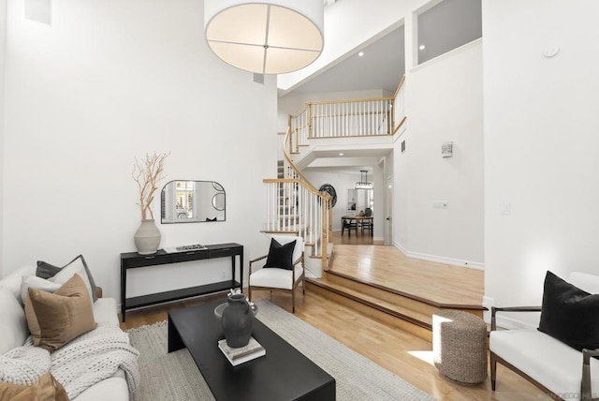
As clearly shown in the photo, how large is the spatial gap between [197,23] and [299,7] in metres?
3.22

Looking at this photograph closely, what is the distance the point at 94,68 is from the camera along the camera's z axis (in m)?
3.55

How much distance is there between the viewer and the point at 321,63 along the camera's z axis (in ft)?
22.8

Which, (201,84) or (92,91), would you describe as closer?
(92,91)

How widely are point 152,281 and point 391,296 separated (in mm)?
3325

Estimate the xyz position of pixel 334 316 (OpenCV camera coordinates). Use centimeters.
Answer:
(45, 148, 354)

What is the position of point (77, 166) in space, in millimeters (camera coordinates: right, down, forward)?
(-2771, -426, 3441)

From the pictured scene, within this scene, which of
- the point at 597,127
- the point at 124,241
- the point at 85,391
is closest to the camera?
the point at 85,391

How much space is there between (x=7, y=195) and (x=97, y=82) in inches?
65.7

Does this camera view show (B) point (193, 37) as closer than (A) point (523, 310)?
No

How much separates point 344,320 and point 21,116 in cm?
446

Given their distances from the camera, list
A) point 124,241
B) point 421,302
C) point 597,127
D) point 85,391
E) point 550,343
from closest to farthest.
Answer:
point 85,391, point 550,343, point 597,127, point 421,302, point 124,241

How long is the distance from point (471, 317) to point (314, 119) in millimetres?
5932

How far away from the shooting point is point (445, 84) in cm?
470

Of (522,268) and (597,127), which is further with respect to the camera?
(522,268)

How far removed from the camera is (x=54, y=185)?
10.9 ft

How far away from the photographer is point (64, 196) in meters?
3.37

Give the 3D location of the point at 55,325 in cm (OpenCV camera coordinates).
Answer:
(-169, 86, 191)

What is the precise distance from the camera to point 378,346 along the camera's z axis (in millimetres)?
2793

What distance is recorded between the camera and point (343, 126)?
282 inches

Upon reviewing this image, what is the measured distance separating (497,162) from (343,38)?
500 cm

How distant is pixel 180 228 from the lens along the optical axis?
4.19 meters

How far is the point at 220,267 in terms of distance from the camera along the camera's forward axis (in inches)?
180
